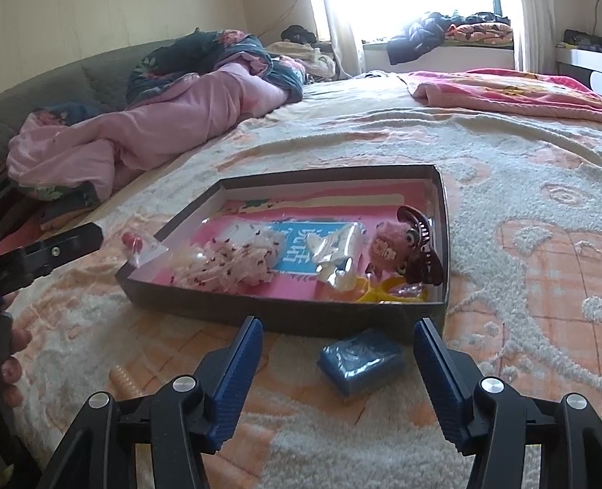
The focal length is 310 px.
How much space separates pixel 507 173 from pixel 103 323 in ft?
1.758

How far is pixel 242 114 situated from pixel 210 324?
2.922 ft

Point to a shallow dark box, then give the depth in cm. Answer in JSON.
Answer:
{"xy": [284, 317], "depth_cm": 20.6}

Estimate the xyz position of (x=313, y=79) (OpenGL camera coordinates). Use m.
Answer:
(0.060, 1.189, -2.007)

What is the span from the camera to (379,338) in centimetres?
17.3

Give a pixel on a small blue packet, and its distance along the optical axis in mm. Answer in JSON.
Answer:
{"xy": [359, 364], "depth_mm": 157}

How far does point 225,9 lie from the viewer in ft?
7.103

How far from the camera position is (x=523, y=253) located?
0.732ft

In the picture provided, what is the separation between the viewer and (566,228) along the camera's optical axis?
226 millimetres

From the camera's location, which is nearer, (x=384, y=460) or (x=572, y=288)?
(x=384, y=460)

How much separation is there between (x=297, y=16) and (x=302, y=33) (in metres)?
0.215

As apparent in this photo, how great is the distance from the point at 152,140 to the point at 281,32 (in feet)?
7.629

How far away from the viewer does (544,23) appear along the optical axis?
1.455m

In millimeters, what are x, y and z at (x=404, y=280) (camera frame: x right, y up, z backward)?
(78, -27, -223)

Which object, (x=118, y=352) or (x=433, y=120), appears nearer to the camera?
(x=118, y=352)

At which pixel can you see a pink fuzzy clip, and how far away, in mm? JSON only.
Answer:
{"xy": [384, 249], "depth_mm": 217}

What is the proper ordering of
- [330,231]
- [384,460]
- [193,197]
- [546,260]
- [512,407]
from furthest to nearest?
1. [193,197]
2. [330,231]
3. [546,260]
4. [384,460]
5. [512,407]

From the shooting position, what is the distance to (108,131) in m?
0.714

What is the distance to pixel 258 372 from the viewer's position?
195 millimetres

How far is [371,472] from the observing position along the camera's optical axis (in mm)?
118
